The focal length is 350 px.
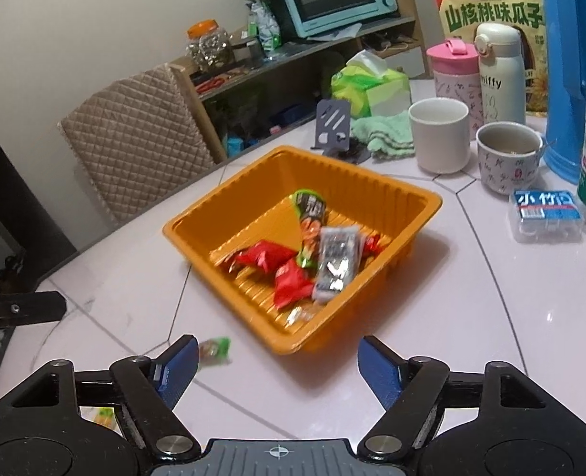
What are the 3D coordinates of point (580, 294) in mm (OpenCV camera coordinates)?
(287, 51, 266)

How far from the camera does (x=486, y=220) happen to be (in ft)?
1.236

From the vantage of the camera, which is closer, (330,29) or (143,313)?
(143,313)

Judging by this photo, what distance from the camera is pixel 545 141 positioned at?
407mm

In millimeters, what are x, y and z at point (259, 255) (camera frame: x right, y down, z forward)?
(-37, 19, 388)

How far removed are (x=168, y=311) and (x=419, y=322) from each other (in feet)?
0.980

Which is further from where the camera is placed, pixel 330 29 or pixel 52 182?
pixel 52 182

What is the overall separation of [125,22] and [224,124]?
58.6 centimetres

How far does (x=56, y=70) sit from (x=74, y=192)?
0.529 metres

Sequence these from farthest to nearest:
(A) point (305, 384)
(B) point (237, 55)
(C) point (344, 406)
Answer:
1. (B) point (237, 55)
2. (A) point (305, 384)
3. (C) point (344, 406)

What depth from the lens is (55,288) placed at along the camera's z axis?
0.564 metres

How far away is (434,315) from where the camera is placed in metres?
0.313

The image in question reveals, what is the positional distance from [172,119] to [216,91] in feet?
0.729

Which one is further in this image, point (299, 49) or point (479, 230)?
point (299, 49)

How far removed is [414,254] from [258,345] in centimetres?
19.3

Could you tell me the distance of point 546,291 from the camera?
285 mm

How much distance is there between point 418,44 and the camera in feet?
3.896

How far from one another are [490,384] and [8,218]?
11.300 ft

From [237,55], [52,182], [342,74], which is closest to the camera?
[342,74]

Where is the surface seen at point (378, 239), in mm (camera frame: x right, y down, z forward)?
(94, 1, 383)

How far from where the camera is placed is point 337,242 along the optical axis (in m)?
0.370

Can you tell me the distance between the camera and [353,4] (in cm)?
110.2

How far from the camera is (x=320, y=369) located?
31.1 cm
